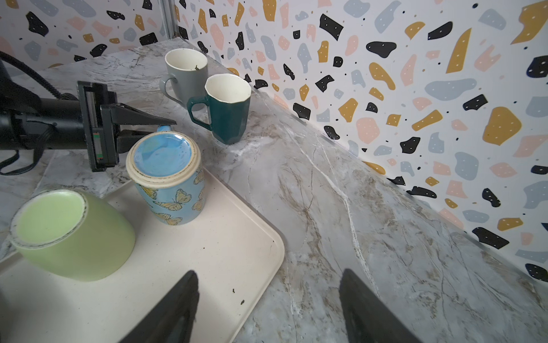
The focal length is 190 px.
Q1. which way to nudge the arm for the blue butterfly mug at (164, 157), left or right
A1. Left, I think.

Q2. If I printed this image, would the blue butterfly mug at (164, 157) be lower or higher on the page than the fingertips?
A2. The blue butterfly mug at (164, 157) is higher in the image.

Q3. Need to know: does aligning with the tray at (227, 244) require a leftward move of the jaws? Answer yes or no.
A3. Yes

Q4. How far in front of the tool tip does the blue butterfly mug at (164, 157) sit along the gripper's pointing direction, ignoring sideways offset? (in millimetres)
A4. 158 mm more.

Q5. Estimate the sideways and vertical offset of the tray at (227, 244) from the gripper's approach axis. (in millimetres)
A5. Move the gripper 64 mm left and 148 mm down.

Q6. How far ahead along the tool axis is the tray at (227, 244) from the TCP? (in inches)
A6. Estimated 6.3 in.

